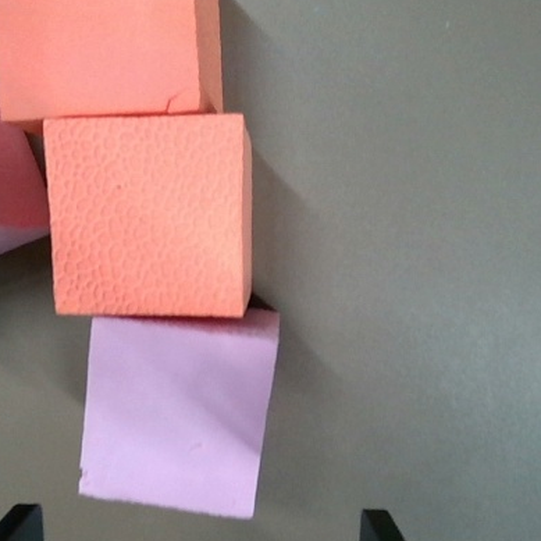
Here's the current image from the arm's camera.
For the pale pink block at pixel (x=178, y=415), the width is 59mm.
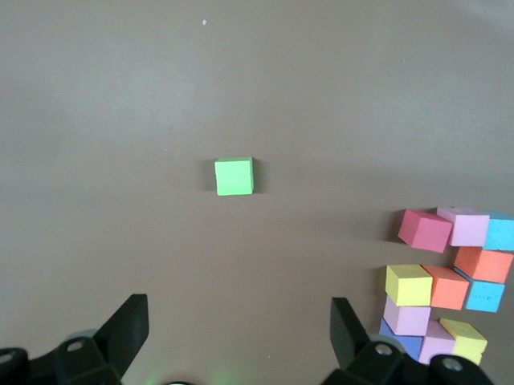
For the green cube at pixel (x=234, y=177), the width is 66mm.
